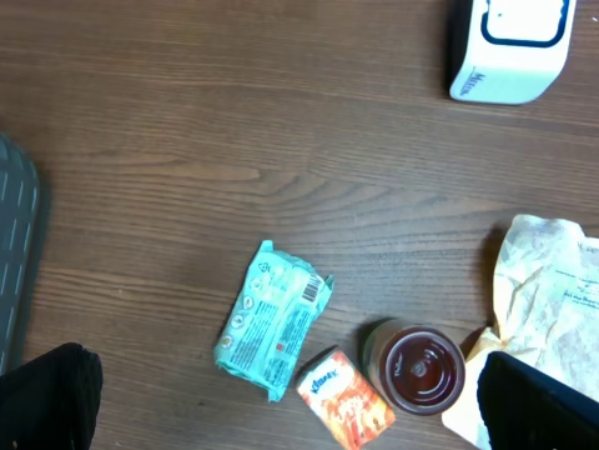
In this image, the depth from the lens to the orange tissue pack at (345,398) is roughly 34.7 cm.
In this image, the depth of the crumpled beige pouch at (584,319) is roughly 33.7 cm.
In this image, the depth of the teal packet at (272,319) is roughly 35.9 cm.
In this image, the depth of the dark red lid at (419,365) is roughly 29.9 cm.
